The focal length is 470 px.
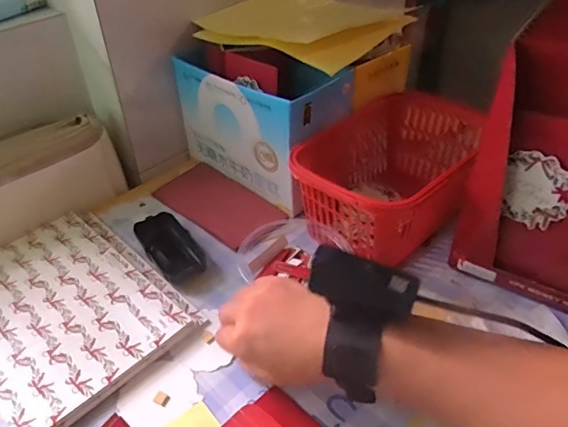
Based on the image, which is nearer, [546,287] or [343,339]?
[343,339]

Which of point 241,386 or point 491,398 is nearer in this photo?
point 491,398

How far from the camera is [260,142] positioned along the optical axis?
56.2cm

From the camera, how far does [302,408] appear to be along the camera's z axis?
1.315ft

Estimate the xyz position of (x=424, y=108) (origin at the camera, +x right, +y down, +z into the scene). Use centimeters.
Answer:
(17.2, -13.0, 59.8)

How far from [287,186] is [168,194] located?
0.589ft

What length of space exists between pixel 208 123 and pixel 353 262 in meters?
0.37

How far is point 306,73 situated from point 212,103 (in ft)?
0.45

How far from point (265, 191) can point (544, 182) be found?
1.012 feet

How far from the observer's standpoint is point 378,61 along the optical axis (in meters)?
0.59

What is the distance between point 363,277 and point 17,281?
39.1 cm

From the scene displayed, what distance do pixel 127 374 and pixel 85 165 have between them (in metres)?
0.30

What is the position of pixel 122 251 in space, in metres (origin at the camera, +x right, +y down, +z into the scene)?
(-0.193, 0.045, 0.542)

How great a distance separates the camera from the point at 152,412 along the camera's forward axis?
395 mm

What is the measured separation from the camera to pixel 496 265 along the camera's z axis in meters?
0.49

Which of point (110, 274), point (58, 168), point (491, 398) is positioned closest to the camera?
point (491, 398)

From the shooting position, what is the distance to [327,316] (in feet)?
1.11

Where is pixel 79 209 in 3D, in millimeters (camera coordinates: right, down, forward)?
(-276, -6, 606)

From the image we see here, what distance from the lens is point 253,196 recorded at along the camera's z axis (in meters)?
0.63

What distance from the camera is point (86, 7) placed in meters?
0.53

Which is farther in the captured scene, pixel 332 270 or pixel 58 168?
pixel 58 168

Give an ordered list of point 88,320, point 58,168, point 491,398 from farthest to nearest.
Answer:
1. point 58,168
2. point 88,320
3. point 491,398

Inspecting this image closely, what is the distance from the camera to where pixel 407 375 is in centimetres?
32.3
